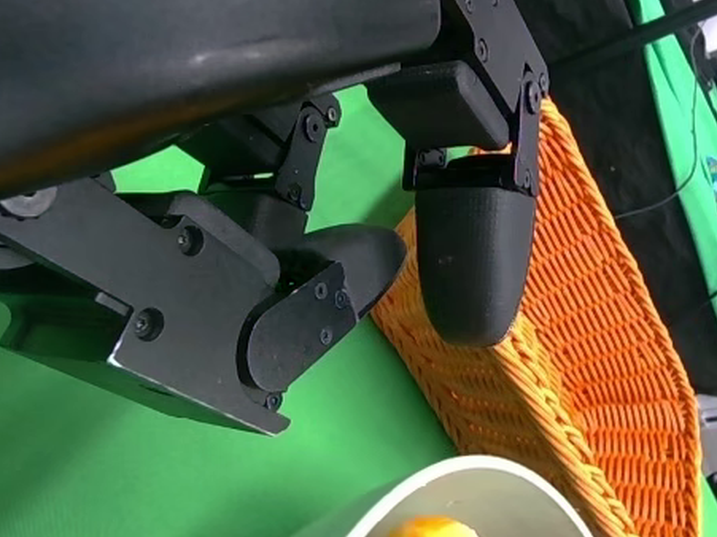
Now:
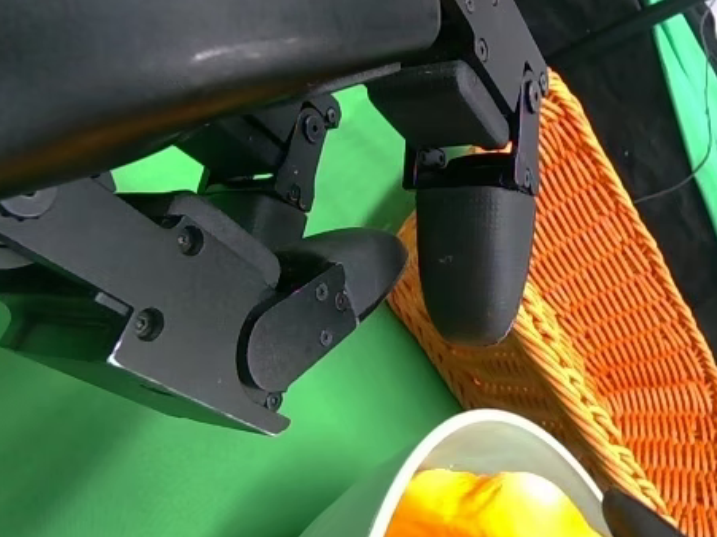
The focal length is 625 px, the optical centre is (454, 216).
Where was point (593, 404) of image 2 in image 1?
[567, 424]
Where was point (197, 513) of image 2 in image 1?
[173, 521]
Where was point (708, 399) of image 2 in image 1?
[681, 418]
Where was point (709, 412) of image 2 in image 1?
[682, 431]
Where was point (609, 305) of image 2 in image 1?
[588, 322]
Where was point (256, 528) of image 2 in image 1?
[231, 536]
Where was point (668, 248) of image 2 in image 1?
[648, 267]
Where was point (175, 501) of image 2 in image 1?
[152, 508]
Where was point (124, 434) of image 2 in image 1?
[104, 441]
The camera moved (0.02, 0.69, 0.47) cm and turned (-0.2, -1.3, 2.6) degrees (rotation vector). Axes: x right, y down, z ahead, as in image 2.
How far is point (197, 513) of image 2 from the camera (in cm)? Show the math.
In image 1: (173, 521)
Lens distortion: small
With the camera's turn undone = (173, 521) rotated by (0.2, 1.3, -2.6) degrees = (204, 527)
Shift in y = 527 − 513 = 14 px
Pixels from centre = 527 − 216 = 311 px
Depth = (focal length × move down − pixels from centre × move ahead) ÷ shift = (625 × 0.69 − 311 × 0.47) ÷ 14 = (431.25 − 146.17) ÷ 14 = 285.08 ÷ 14 = 20.4 cm
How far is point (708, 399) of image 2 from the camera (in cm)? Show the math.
In image 1: (681, 418)
Lens distortion: small
With the camera's turn undone = (681, 418) rotated by (0.2, 1.3, -2.6) degrees = (706, 406)
Shift in y = 406 − 399 = 7 px, too small to triangulate
Depth ≈ 44.2 cm
